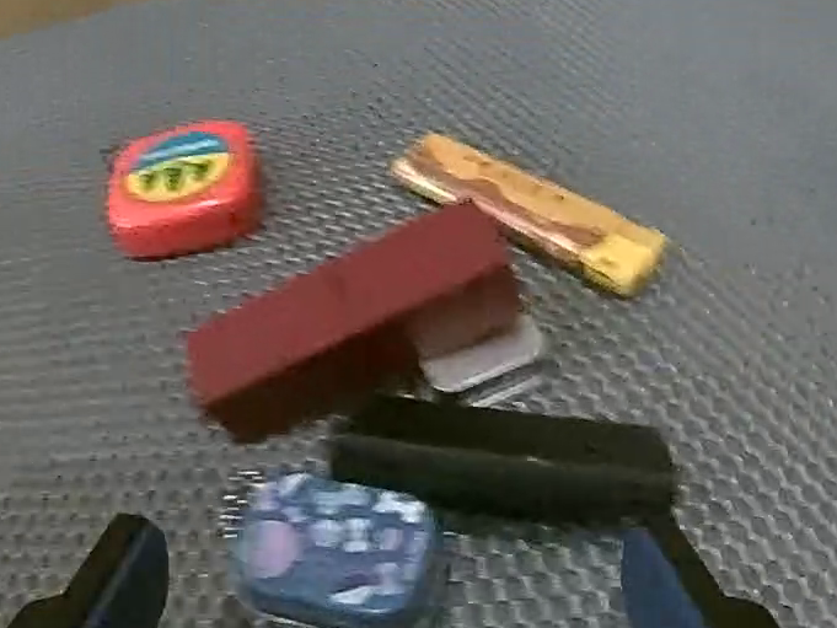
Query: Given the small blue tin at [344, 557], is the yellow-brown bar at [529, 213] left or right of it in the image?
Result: Right.
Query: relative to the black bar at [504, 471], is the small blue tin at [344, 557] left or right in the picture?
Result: Left.
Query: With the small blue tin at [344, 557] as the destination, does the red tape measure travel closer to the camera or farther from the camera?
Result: Closer.
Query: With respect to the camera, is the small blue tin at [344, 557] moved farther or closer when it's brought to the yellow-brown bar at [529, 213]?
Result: Farther.
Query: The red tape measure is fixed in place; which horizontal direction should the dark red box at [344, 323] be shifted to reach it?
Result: Left.
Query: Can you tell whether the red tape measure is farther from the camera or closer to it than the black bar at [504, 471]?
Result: Farther.
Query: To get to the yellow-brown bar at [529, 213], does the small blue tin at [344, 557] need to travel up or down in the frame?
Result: Up.
